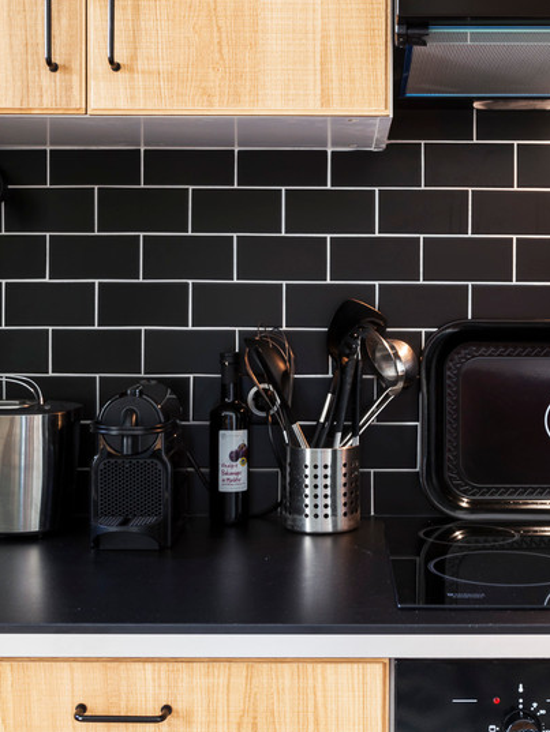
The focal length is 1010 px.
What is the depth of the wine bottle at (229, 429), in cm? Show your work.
Opposite edges: (230, 352), (228, 526)
True size ≈ 30.7 cm
Size in pixels = √((230 − 228)² + (526 − 352)²) = 174 px
Depth = focal length × true size / size in pixels = 1010 × 30.7 / 174 = 178.2 cm
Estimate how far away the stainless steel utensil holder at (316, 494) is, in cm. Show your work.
Opposite edges: (320, 447), (320, 535)
True size ≈ 15.1 cm
Size in pixels = 535 − 447 = 88 px
Depth = focal length × true size / size in pixels = 1010 × 15.1 / 88 = 173.3 cm
